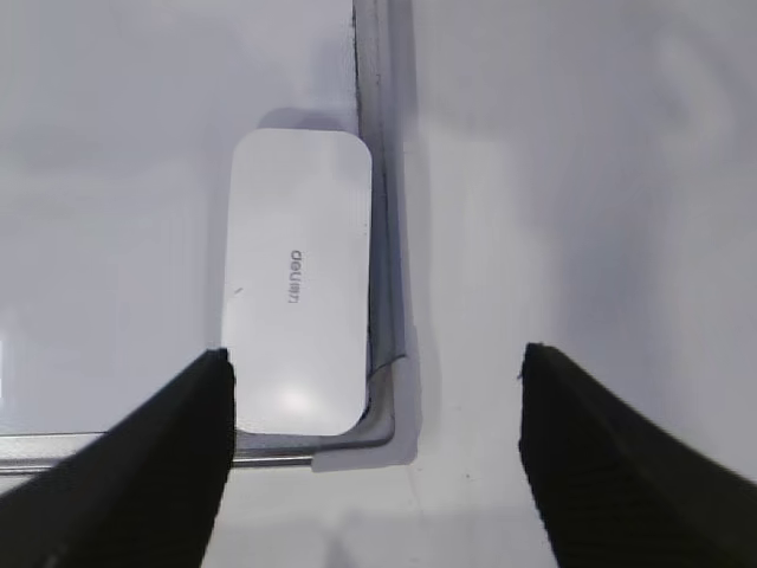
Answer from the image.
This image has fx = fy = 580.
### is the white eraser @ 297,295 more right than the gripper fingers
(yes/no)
no

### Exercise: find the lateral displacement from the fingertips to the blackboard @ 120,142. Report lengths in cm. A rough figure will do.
left by 12

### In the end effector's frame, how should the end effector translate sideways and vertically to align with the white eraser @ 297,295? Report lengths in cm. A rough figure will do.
left by 3, down by 4

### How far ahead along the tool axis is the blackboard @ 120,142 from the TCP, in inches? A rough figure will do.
7

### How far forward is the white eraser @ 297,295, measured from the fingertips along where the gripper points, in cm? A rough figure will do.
12

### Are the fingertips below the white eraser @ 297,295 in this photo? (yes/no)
yes

